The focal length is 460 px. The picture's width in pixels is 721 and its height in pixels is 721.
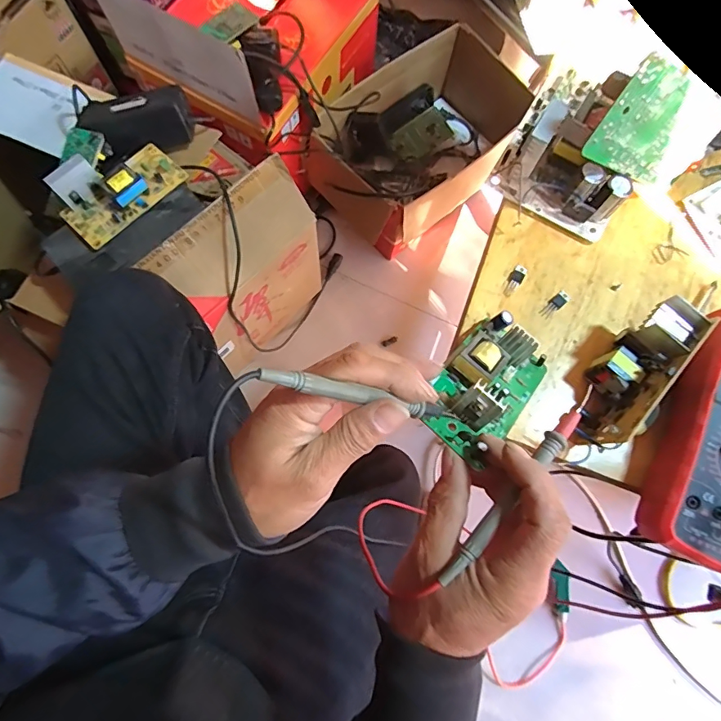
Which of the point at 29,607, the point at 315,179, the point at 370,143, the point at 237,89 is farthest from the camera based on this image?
the point at 370,143

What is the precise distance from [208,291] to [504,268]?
1.376ft

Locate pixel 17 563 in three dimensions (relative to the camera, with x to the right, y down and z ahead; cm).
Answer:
(-18.6, 11.0, 24.8)

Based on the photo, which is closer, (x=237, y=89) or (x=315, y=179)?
(x=237, y=89)

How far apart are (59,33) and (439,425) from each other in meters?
1.009

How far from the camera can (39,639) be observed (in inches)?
9.97

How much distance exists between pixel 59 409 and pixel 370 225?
0.603 metres

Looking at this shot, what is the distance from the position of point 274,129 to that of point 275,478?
0.689 metres

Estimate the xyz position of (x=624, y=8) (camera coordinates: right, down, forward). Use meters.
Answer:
(0.256, -0.342, 0.444)

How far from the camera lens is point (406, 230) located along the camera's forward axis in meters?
0.869

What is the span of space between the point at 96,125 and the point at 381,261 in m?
0.553

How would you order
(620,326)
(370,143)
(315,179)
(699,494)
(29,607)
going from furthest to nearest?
(370,143) → (315,179) → (620,326) → (699,494) → (29,607)

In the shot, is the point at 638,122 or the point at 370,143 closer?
the point at 638,122

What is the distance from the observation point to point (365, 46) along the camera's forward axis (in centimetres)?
90.0

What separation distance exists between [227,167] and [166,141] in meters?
0.089

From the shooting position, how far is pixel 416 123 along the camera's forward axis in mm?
976

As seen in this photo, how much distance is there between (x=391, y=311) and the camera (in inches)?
38.21

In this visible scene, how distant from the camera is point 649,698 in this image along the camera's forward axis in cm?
78.6

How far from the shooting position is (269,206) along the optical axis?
2.096 feet

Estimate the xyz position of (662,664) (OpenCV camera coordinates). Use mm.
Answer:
(528, 531, 800)

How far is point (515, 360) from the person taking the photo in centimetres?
34.1

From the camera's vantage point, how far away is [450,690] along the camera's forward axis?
0.265m

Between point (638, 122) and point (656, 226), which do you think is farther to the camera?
point (656, 226)
